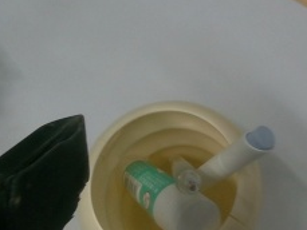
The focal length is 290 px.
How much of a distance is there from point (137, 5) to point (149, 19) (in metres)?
0.030

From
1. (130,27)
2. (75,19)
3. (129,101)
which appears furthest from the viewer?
(75,19)

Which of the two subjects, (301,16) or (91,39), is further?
(91,39)

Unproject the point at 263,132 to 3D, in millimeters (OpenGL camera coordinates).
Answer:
(47, -8, -119)

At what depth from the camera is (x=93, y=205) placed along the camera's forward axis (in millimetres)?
155

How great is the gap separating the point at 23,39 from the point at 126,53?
5.34 inches

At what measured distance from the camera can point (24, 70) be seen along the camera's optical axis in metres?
0.349

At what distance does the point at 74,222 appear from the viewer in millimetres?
254

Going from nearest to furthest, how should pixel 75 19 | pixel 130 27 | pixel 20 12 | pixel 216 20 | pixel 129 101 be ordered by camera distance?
pixel 129 101 < pixel 216 20 < pixel 130 27 < pixel 75 19 < pixel 20 12

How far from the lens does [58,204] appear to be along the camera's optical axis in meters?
0.075

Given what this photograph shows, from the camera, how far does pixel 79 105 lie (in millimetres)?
310

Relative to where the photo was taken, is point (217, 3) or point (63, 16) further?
point (63, 16)

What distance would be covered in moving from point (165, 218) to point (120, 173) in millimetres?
68

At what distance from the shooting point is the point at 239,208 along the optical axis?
5.45 inches

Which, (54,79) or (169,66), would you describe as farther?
(54,79)

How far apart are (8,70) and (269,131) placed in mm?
321

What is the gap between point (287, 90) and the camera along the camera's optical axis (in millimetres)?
268

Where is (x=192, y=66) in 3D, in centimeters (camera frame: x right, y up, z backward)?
(4.1, 5.2, -30.4)

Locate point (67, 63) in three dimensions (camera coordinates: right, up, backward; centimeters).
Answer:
(-9.4, 5.8, -34.1)

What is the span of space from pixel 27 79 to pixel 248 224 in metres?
0.289

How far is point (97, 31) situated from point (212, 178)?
26.6 cm

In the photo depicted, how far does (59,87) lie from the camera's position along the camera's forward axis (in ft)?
1.074

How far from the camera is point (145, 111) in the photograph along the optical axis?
17.5 centimetres
